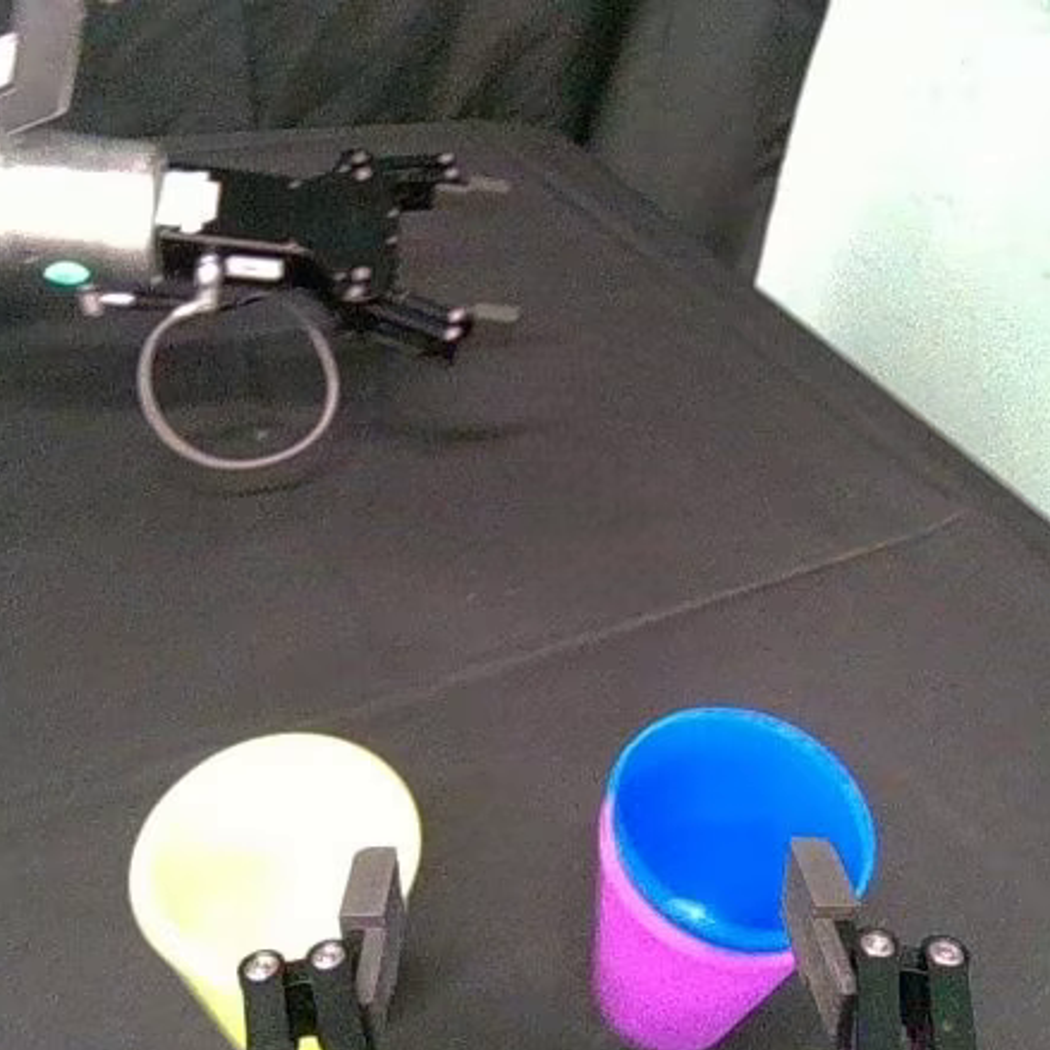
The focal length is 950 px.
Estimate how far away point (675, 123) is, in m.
0.84
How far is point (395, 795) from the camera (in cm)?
23.1
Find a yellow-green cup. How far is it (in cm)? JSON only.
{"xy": [245, 850], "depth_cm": 23.7}
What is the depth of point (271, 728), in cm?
34.2
